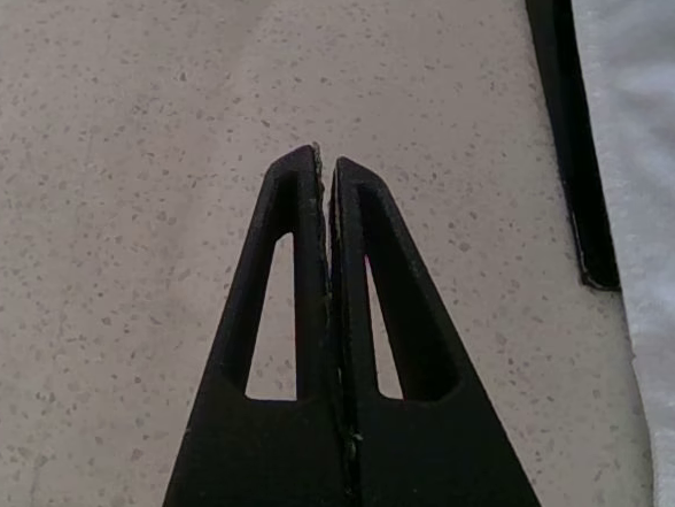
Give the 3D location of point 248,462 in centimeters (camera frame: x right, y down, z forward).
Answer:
(-1.0, 2.2, 7.9)

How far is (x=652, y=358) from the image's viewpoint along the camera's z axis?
0.312 m

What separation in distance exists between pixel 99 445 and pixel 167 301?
0.199 feet

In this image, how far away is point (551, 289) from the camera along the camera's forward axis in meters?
0.310

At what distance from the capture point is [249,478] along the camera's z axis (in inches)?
3.05

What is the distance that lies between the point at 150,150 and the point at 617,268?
0.199 m

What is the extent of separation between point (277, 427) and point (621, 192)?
269 mm

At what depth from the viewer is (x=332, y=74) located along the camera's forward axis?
1.108 ft

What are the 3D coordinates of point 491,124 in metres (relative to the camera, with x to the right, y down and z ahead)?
(0.066, -0.056, 0.333)

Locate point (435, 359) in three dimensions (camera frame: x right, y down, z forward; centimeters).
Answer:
(1.2, 1.3, 9.6)

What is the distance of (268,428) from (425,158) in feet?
0.830

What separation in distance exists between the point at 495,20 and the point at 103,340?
0.229m

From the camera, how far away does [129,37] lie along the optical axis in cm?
33.9

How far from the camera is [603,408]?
0.299 meters

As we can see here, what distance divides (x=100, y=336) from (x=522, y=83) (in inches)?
8.43

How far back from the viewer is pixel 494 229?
0.315 metres

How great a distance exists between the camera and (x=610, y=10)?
1.151 ft

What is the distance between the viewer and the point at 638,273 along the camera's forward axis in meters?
0.313
